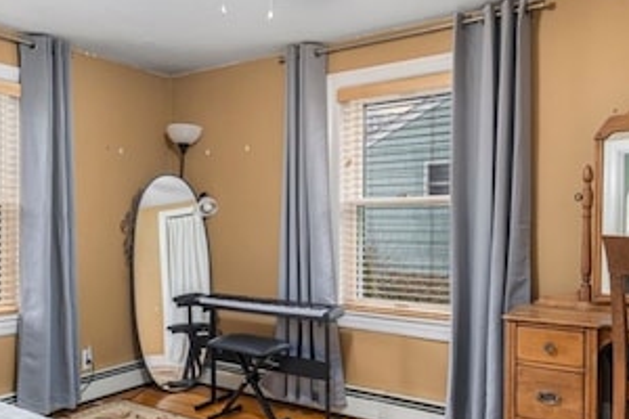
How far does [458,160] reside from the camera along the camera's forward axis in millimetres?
3401

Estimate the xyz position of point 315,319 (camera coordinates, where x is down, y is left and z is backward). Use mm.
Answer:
(641, 22, -3427)

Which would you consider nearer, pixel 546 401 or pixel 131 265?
pixel 546 401

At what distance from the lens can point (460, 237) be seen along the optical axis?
3.37m

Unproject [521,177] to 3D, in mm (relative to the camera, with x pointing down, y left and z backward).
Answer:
(-155, -982, -3209)

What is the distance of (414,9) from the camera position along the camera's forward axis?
3.33m

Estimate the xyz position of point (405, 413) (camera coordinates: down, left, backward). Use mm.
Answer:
(1201, -493, -3568)

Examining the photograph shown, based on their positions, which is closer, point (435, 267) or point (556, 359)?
point (556, 359)

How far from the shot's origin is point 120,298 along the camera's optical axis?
3.95 meters

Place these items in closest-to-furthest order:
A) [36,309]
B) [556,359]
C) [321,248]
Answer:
1. [556,359]
2. [36,309]
3. [321,248]

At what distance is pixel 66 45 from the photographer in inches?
135

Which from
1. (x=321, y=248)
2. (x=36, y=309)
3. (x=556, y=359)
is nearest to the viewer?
(x=556, y=359)

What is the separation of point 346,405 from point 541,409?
1.31 metres

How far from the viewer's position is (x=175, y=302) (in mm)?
3879

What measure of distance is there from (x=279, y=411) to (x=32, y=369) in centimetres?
157

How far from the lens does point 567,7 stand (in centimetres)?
324

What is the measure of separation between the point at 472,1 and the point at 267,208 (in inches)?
68.0

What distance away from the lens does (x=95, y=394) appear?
3662 millimetres

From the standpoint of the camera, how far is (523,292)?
322cm

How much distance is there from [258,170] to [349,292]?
1.02 meters

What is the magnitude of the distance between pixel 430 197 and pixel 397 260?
0.45 m

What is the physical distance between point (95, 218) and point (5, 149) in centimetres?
79

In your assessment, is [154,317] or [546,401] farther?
[154,317]
